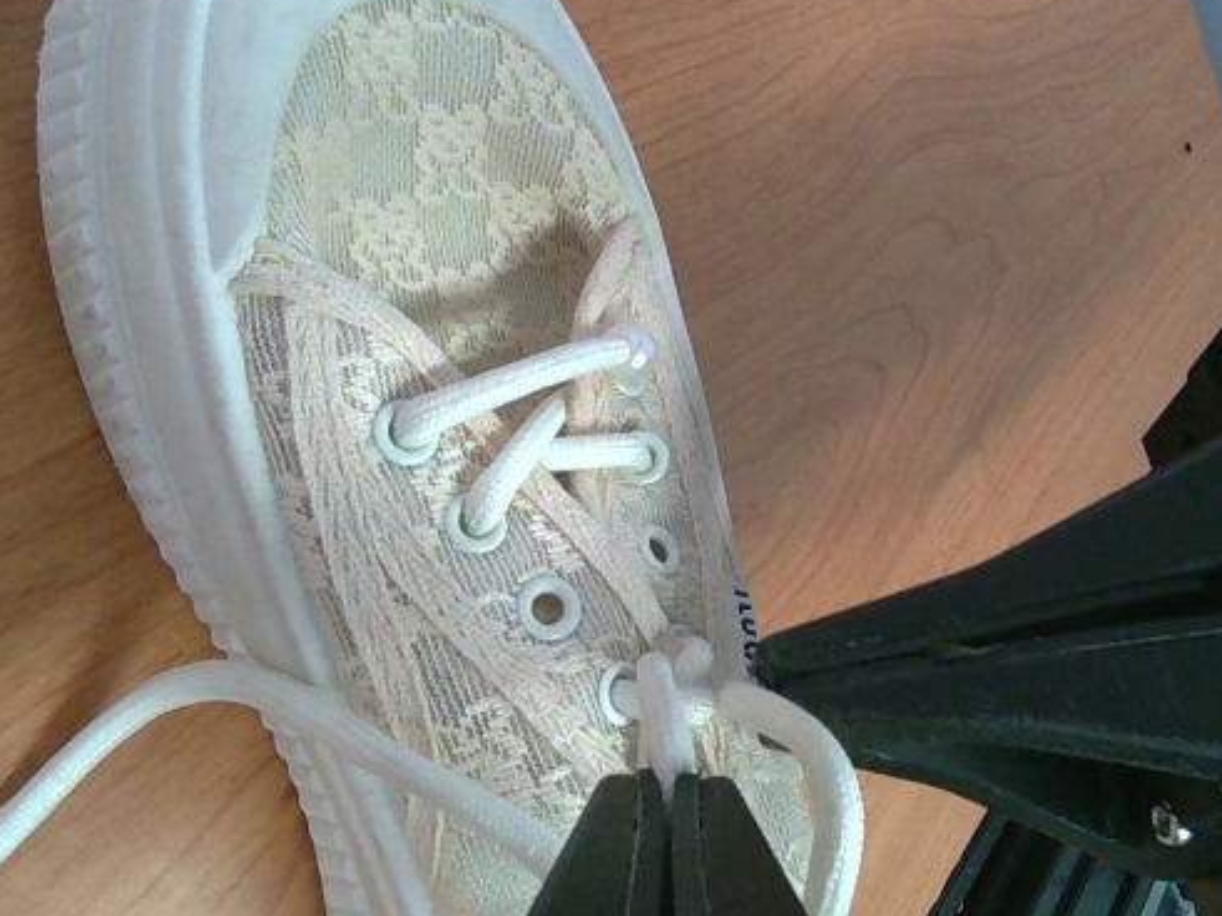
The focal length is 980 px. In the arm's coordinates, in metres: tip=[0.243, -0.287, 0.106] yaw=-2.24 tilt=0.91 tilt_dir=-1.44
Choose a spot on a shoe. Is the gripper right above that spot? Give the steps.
Shoe: at (314, 357)
Going straight down, the gripper lands at: (471, 795)
Gap right in the image ≈ -0.021 m
Gap up in the image ≈ 0.055 m
Image right, in the arm's axes = (cos(yaw), sin(yaw)) = (cos(-2.24), sin(-2.24)) = (-0.620, -0.784)
Image up, in the arm's axes = (-sin(yaw), cos(yaw)) = (0.784, -0.620)
Move = gap right * image right + gap up * image up = -0.021 * (-0.620, -0.784) + 0.055 * (0.784, -0.620) = (0.056, -0.018) m
Target = tip + move = (0.243, -0.287) + (0.056, -0.018) = (0.299, -0.305) m
Distance to move = sqrt(0.056^2 + (-0.018)^2) = 0.059 m
Lined up (within 0.02 m)? 0.059 >= 0.02, so no
